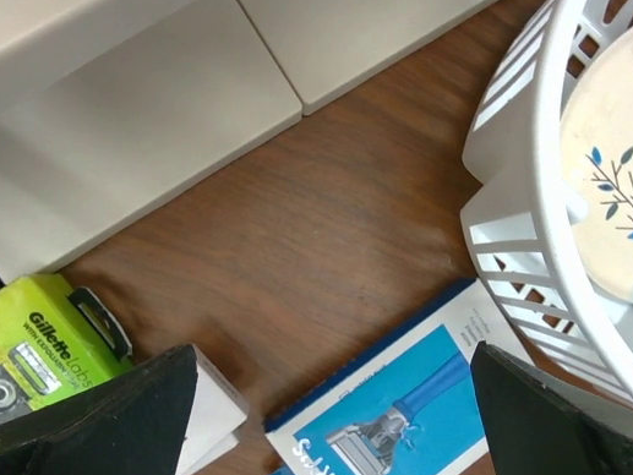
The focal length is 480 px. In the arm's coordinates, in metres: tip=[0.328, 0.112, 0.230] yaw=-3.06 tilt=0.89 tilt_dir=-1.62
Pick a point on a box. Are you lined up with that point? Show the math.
Box: at (372, 443)
Spot straight below the gripper: (289, 320)
Error right in the picture ~ 0.058 m
Error up in the picture ~ -0.087 m
Picture right, in the arm's axes = (cos(yaw), sin(yaw)) = (cos(-3.06), sin(-3.06)) = (-0.997, -0.082)
Picture up, in the arm's axes = (-sin(yaw), cos(yaw)) = (0.082, -0.997)
Move = error right * picture right + error up * picture up = 0.058 * (-0.997, -0.082) + (-0.087) * (0.082, -0.997) = (-0.065, 0.082) m
New position = tip + move = (0.328, 0.112) + (-0.065, 0.082) = (0.263, 0.194) m
Distance to move = sqrt((-0.065)**2 + 0.082**2) = 0.105 m
Lined up (within 0.02 m)? 0.105 >= 0.02, so no
